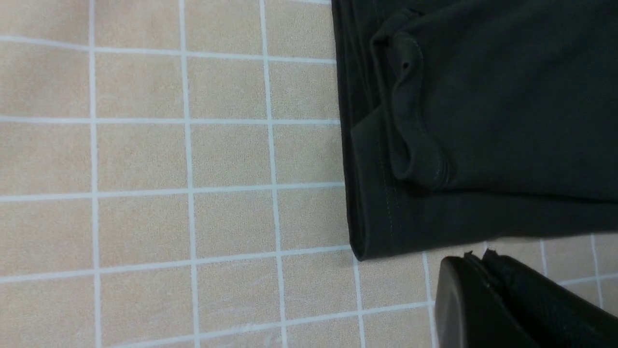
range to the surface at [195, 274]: 25 cm
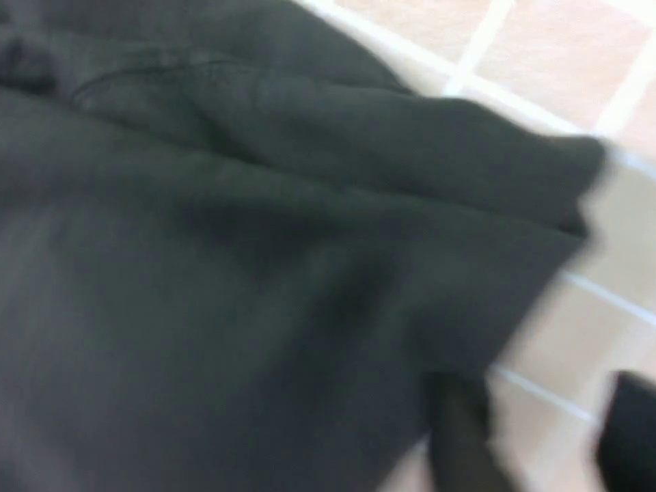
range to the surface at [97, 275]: 20 cm
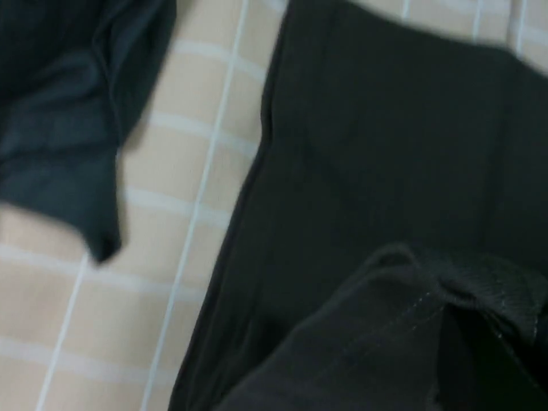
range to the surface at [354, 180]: 30 cm
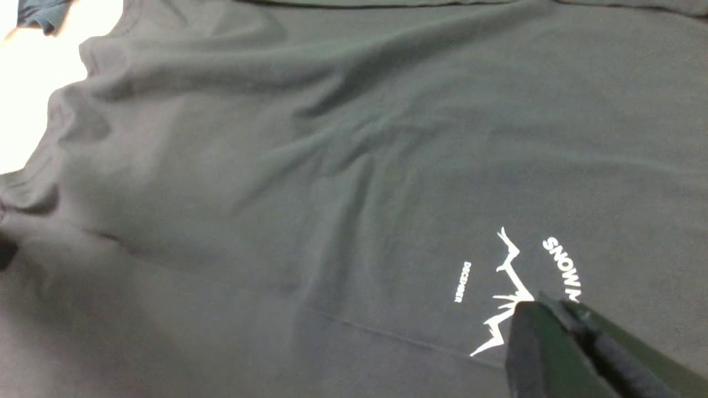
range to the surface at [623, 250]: 33 cm
